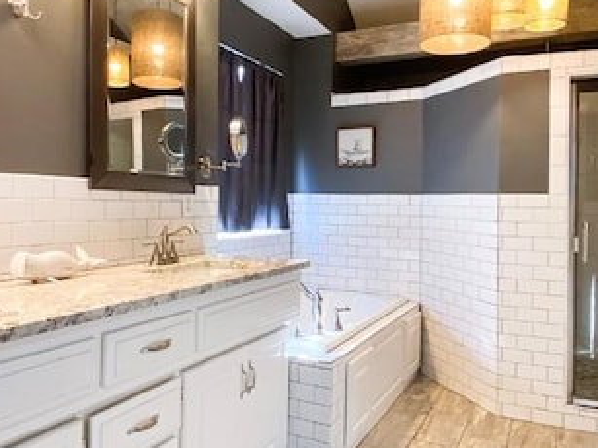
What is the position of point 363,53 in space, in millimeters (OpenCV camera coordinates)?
(481, -1268, 4037)

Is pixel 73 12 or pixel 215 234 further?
pixel 215 234

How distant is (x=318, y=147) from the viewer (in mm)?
4244

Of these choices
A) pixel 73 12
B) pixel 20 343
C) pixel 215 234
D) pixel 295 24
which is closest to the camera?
pixel 20 343

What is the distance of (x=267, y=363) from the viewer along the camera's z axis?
2126mm

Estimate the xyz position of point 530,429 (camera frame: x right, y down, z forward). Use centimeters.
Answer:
(125, 111, 285)

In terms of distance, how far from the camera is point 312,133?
4.26 m

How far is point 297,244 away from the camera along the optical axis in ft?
14.1

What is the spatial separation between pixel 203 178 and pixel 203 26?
73cm

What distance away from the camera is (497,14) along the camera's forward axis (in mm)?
2410

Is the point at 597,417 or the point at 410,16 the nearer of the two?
the point at 597,417

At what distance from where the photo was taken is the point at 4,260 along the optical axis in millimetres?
1682

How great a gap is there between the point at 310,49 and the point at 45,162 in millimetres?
2820

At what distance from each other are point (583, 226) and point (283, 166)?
2127mm

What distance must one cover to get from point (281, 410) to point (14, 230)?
125cm

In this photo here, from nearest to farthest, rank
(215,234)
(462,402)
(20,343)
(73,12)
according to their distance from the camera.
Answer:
(20,343)
(73,12)
(215,234)
(462,402)

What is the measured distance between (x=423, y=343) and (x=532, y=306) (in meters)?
0.92

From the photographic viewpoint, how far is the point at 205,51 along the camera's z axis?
8.66 feet

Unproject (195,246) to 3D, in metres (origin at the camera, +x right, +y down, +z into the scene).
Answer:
(-0.49, 0.11, 2.56)

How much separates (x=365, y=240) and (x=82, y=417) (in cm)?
297

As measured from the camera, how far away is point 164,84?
2.37 m

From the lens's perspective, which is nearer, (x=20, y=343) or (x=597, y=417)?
(x=20, y=343)

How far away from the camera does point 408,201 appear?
390 cm
